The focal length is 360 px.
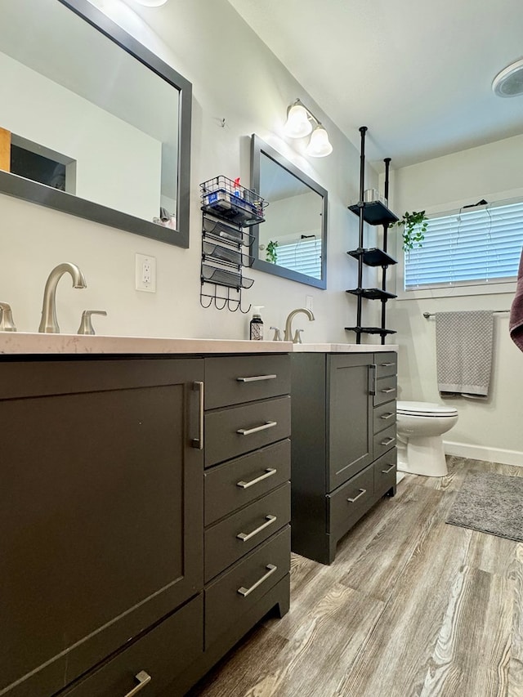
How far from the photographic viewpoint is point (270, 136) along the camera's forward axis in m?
1.89

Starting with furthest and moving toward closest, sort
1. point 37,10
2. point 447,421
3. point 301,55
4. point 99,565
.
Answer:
point 447,421, point 301,55, point 37,10, point 99,565

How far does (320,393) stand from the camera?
57.1 inches

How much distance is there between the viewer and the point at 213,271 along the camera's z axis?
1.53 meters

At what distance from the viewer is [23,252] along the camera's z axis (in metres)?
0.95

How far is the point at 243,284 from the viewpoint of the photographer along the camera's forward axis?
1.70 metres

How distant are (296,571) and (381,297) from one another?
2.15 metres

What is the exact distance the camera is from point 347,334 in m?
2.70

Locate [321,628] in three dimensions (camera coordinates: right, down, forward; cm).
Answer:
(19, 89, 115)

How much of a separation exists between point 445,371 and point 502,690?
232 centimetres

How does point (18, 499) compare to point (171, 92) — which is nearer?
point (18, 499)

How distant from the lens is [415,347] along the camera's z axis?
10.4 feet

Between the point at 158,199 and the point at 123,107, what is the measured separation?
312mm

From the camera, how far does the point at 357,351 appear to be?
1.65 m

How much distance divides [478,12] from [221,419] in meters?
2.28

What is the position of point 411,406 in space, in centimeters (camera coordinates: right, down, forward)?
(103, 40, 250)

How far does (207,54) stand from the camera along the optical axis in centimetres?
153

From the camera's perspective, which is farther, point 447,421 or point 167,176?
point 447,421

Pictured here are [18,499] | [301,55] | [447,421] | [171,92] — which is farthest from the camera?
[447,421]

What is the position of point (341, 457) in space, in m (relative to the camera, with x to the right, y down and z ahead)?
(0.34, 0.46, 1.53)

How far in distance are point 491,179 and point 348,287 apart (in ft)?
4.73

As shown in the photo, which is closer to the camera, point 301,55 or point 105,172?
point 105,172

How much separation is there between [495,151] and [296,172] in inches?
73.8
